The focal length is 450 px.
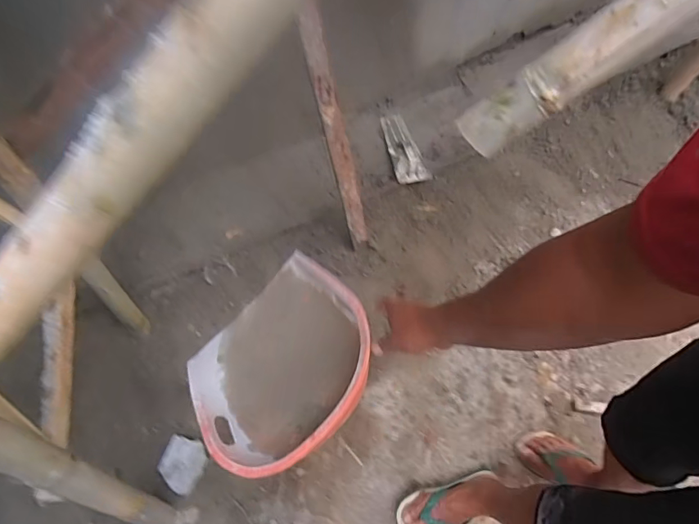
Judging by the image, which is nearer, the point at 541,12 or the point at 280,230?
the point at 280,230

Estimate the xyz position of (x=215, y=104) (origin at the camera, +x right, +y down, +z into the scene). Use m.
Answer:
(-0.088, -0.103, 0.291)

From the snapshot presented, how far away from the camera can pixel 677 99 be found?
160.7 centimetres

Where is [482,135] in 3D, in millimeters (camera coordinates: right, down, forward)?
(144, -138, 498)

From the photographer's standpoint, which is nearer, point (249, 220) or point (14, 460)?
point (14, 460)

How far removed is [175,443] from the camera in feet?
3.715

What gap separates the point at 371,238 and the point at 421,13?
713mm

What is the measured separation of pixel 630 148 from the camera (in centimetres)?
154.3

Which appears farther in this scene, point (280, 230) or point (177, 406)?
point (280, 230)

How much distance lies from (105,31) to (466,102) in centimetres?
125.4

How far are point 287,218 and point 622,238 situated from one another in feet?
3.739

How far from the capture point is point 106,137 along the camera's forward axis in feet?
0.967

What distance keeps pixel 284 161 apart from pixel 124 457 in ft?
3.110

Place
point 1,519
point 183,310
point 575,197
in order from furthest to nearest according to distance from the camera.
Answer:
point 575,197
point 183,310
point 1,519

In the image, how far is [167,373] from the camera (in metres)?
1.266

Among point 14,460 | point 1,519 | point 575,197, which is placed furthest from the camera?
point 575,197

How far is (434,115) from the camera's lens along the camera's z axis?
1575 mm

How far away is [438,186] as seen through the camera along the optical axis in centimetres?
146.5

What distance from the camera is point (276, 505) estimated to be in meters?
1.097

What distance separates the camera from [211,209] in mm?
1394

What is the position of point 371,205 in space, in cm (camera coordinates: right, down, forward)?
(6.7, -17.8, 142.3)

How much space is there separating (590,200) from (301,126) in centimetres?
96.0

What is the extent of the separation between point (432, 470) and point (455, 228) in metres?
0.703
